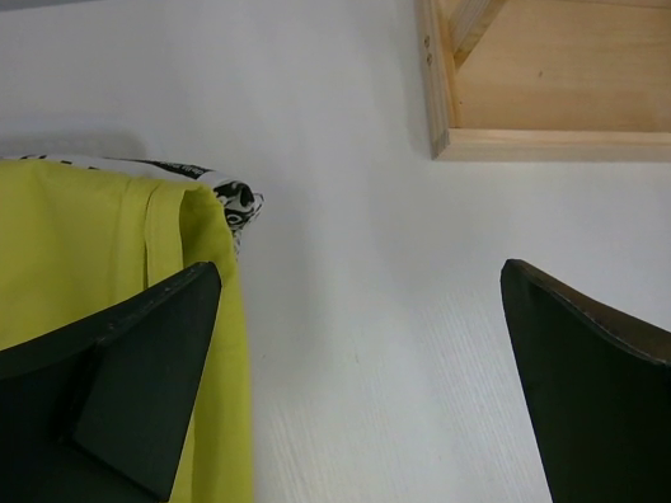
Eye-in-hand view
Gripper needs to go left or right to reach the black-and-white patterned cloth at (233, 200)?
left
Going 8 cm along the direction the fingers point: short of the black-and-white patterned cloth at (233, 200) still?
Yes
